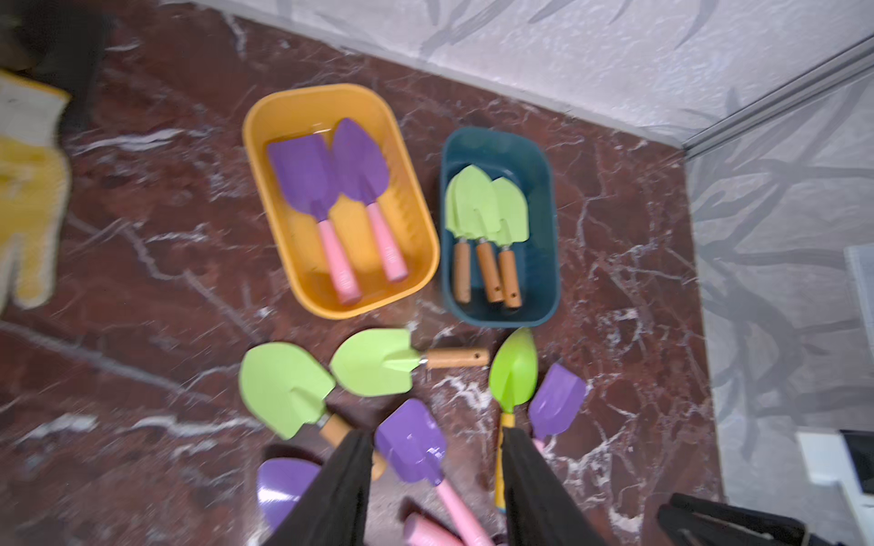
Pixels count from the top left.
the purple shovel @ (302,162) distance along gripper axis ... 0.326 m
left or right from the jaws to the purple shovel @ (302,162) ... left
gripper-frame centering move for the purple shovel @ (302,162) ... left 0.162 m, up 0.031 m
